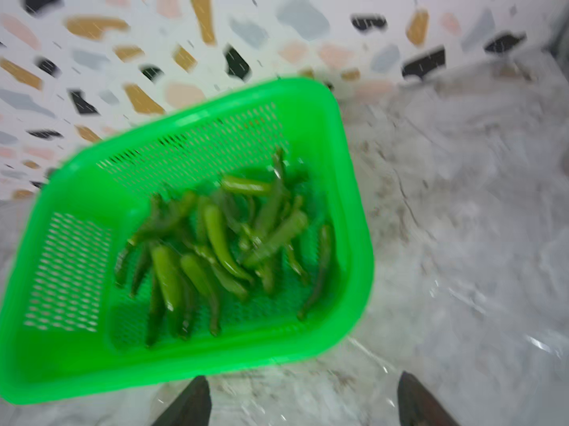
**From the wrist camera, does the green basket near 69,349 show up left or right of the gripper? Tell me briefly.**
Left, I think.

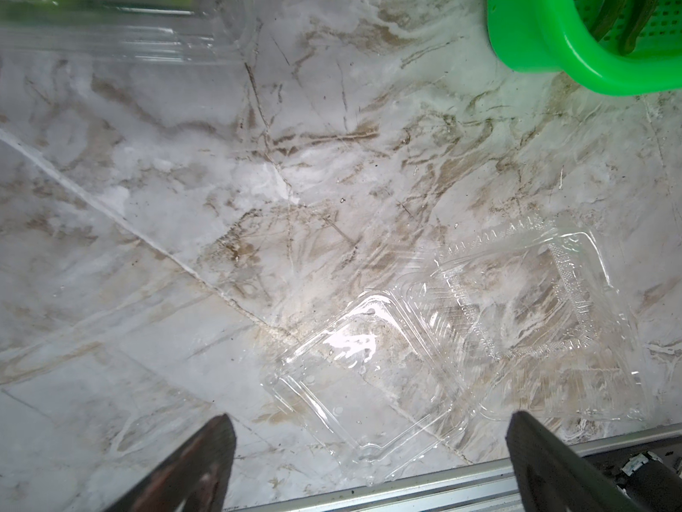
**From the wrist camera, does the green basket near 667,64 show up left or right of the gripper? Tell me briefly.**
Right, I think.

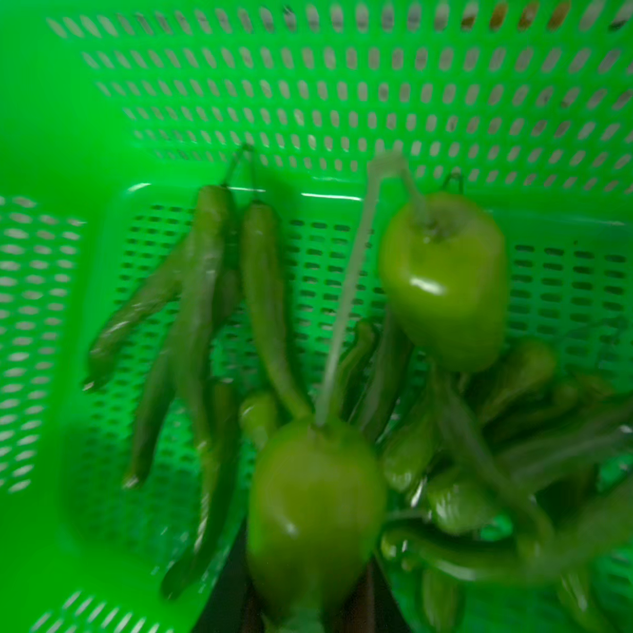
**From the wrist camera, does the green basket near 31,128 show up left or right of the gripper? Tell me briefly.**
Left, I think.

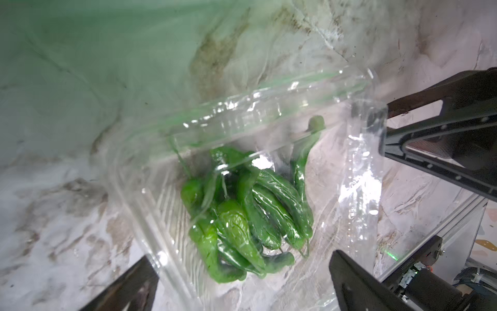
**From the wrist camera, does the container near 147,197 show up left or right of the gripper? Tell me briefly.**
Left, I think.

